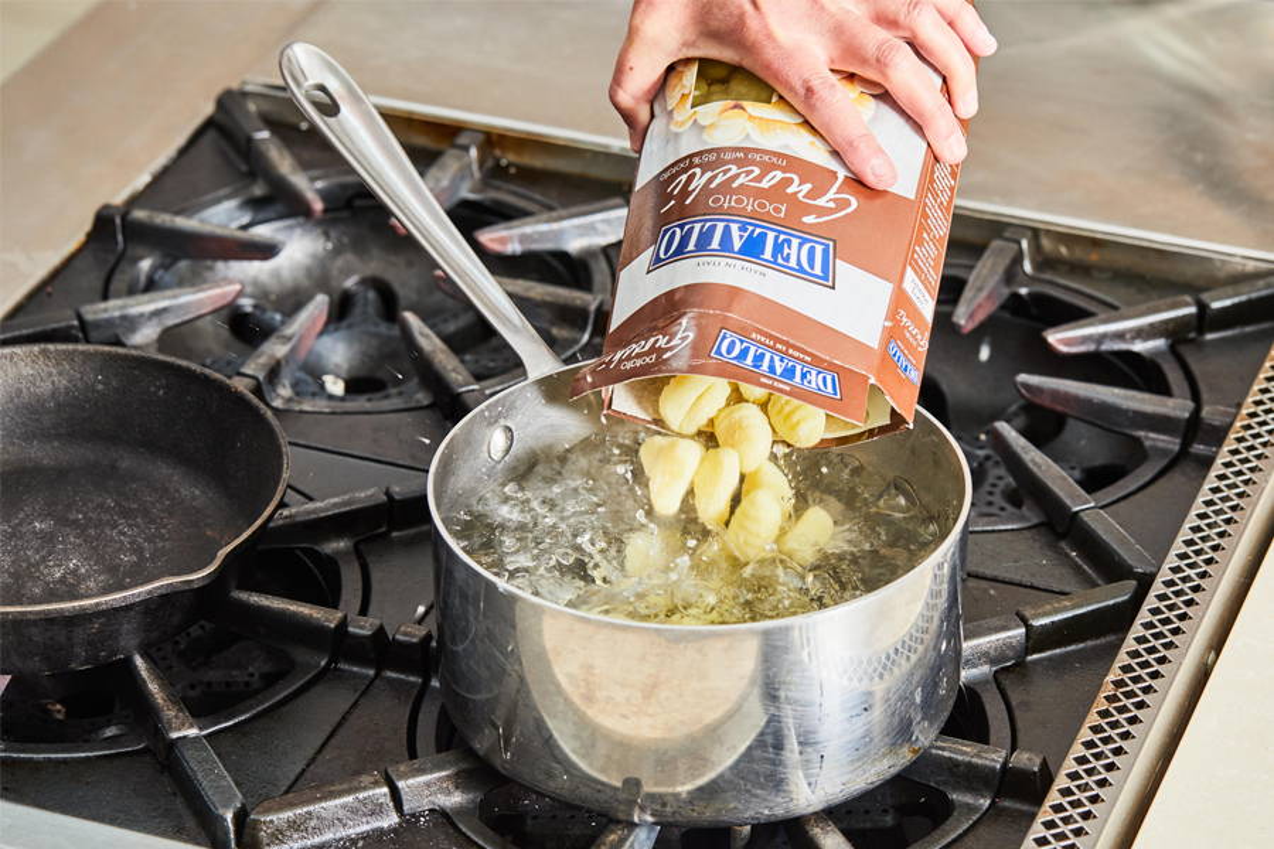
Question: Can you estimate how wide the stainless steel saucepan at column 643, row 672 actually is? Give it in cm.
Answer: about 20.1 cm

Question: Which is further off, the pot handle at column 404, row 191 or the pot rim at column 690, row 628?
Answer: the pot handle

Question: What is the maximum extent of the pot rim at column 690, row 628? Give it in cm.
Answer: about 18.7 cm

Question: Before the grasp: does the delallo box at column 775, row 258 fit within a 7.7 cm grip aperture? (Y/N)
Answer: N

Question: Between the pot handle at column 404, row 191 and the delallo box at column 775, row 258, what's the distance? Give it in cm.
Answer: about 18.1 cm

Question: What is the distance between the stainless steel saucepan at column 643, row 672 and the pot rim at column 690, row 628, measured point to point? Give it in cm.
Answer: about 2.8 cm

